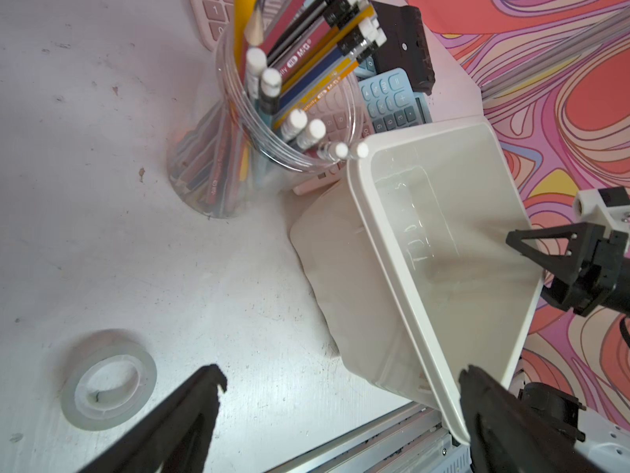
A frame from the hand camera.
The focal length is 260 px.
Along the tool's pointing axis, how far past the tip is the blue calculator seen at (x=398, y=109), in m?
Approx. 0.339 m.

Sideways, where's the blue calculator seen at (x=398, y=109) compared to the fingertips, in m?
Right 0.085 m.

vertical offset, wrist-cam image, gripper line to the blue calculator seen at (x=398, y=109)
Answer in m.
Up 0.065 m.

